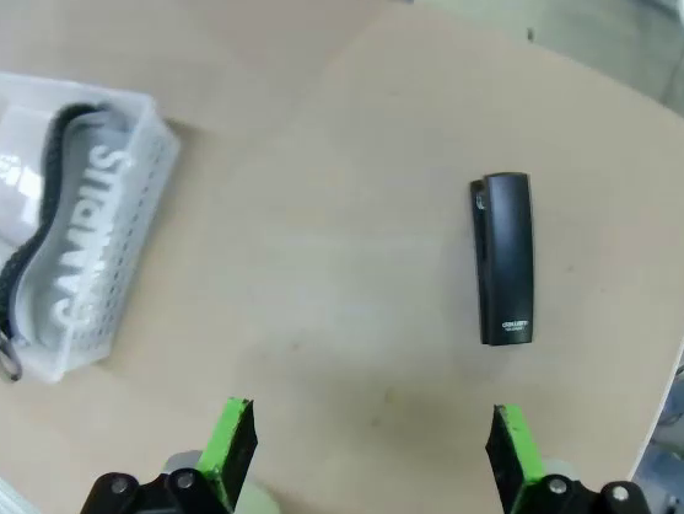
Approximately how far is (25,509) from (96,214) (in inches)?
21.99

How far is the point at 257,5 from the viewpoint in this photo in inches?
14.42

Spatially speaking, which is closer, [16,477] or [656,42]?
[16,477]

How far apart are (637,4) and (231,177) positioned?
1663mm

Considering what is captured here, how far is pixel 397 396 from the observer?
31.0 centimetres

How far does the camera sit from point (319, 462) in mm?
311

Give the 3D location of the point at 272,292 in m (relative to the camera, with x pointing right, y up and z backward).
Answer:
(-0.053, -0.026, -0.330)

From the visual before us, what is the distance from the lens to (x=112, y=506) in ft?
0.252

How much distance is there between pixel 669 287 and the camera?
0.955 ft

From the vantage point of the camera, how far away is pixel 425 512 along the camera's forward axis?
0.297 meters

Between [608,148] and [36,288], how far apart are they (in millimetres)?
455

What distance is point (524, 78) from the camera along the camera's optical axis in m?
0.326

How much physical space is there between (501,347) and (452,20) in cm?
27.4

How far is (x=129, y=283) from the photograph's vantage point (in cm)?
34.6

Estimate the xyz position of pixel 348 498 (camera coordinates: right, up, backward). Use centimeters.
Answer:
(0.4, -18.4, -30.5)

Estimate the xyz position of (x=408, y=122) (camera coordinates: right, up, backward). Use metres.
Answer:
(0.051, 0.105, -0.333)

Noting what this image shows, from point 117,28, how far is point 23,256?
273mm

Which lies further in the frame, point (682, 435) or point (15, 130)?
point (682, 435)

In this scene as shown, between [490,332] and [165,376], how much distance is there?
253mm

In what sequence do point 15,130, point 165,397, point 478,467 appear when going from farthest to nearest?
point 15,130 > point 165,397 > point 478,467

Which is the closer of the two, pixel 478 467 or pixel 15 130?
pixel 478 467

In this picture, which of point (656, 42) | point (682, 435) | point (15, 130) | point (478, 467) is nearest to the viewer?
point (478, 467)

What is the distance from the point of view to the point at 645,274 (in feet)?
0.969
